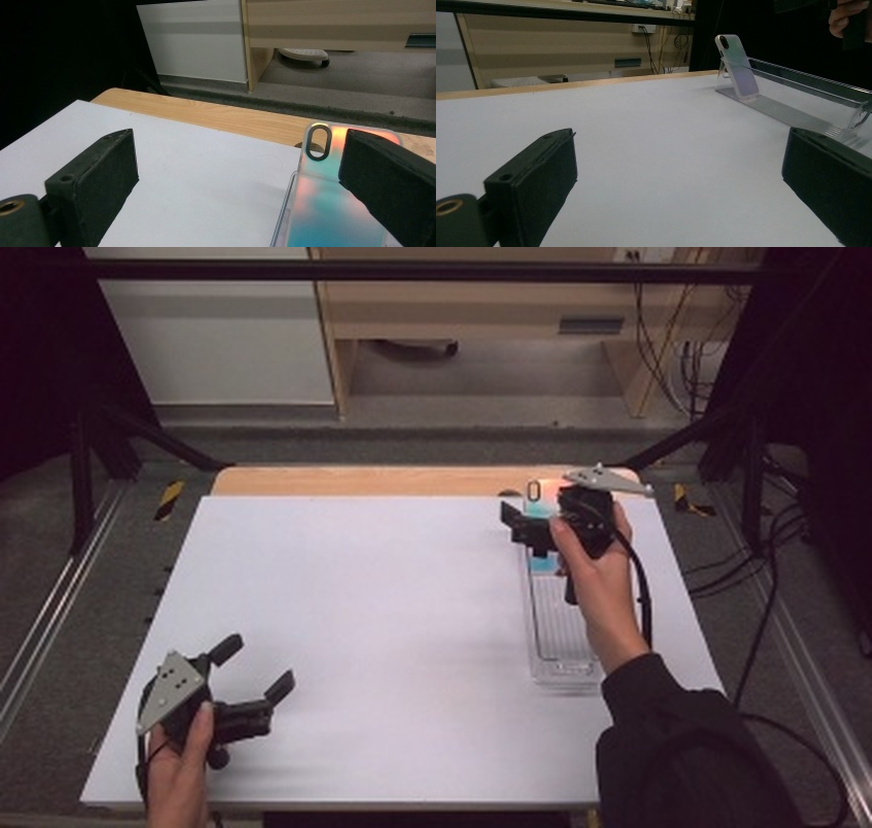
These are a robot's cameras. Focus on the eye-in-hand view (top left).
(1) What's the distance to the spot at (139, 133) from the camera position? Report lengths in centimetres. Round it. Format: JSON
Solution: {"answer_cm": 42}
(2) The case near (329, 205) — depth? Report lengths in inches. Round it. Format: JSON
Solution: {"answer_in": 7}
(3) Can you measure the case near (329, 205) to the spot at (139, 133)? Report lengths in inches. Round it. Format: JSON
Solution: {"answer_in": 13}
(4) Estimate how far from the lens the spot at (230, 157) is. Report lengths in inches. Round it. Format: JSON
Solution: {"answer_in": 13}
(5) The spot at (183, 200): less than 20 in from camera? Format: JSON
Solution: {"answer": true}
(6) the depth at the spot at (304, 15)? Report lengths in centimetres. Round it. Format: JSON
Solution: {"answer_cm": 114}
